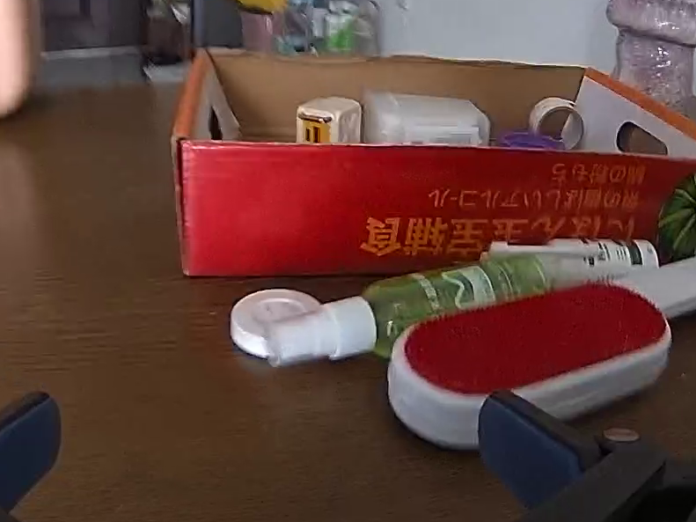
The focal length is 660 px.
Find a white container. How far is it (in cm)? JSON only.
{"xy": [420, 117], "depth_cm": 45.3}
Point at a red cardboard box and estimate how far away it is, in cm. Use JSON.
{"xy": [460, 212], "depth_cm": 31.2}
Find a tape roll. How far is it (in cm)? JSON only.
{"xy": [558, 119], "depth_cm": 51.2}
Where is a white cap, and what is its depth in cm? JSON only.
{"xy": [335, 331], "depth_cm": 25.4}
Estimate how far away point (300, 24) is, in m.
2.220
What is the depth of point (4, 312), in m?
0.295
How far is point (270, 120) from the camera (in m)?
0.518
